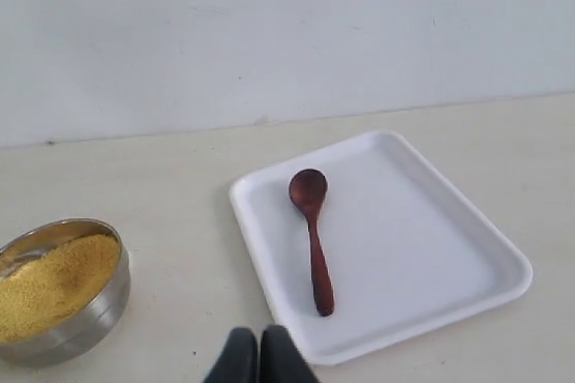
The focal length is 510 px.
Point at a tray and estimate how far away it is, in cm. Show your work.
Location: (419, 263)
Edge pixels: (261, 280), (471, 204)
Size in pixels = √((471 - 261)² + (280 - 204)²) = 223 px
Actual size ≈ 20.0 cm
Depth = focal length · actual size / size in pixels = 510 · 20.0 / 223 = 45.7 cm
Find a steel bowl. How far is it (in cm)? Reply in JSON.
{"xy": [67, 341], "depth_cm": 38.9}
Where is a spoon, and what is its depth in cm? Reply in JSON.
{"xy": [308, 186], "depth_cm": 52.4}
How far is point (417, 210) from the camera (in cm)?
48.2
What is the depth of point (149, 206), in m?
0.59
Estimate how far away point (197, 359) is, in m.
0.41
